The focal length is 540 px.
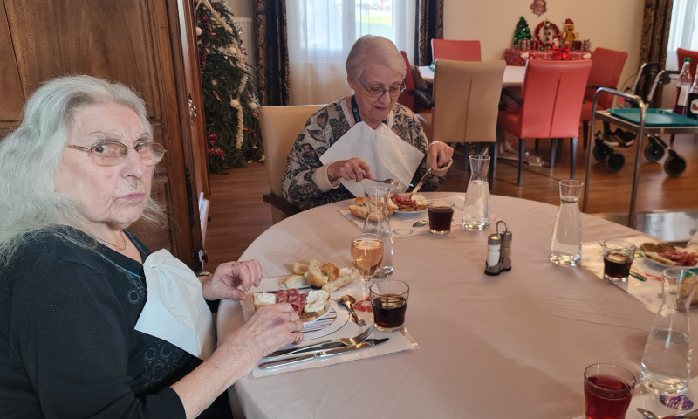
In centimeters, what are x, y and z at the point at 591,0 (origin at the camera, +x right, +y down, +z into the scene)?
(326, -282, 725)

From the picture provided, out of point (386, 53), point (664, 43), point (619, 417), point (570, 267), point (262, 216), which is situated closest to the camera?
point (619, 417)

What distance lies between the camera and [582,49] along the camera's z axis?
272 inches

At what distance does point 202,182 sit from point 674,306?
12.0 feet

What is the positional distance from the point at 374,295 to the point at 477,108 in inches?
140

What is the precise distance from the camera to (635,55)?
762 centimetres

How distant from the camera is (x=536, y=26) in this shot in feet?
23.5

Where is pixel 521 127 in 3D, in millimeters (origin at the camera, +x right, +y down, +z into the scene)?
(1449, -686, 4527)

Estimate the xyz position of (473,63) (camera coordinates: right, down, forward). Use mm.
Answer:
(965, -1135, 4180)

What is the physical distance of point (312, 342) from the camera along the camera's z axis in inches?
39.5

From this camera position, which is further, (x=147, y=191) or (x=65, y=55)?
(x=65, y=55)

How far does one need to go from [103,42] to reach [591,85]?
4635 millimetres

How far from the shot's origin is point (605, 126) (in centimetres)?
534

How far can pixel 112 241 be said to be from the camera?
1.06 m

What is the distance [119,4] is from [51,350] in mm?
1710

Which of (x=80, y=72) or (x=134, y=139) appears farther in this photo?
(x=80, y=72)

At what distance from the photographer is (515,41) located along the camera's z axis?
279 inches

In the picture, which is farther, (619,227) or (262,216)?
(262,216)

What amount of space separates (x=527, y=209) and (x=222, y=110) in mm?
3949

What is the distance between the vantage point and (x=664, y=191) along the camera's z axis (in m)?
4.47

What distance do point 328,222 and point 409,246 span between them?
0.31m

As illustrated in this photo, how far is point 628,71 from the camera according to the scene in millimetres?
7633

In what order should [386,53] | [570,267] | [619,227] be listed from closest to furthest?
[570,267]
[619,227]
[386,53]
